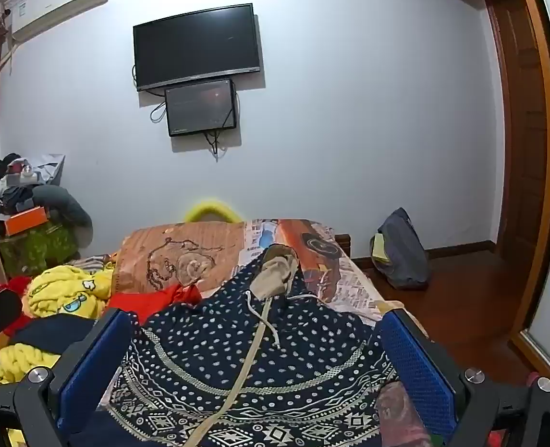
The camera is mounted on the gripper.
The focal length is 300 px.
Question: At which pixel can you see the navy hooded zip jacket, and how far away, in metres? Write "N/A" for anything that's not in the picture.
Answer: (x=243, y=373), 0.39 m

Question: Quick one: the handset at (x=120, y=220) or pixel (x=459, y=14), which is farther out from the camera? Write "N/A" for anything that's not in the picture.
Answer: N/A

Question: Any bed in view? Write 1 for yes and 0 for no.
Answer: 1

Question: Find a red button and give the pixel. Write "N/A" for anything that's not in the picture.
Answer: N/A

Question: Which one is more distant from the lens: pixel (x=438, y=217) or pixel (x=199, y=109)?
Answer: Pixel (x=438, y=217), I'd say.

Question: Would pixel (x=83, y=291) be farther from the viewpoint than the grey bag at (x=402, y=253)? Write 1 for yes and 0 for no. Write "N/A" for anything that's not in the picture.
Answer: 0

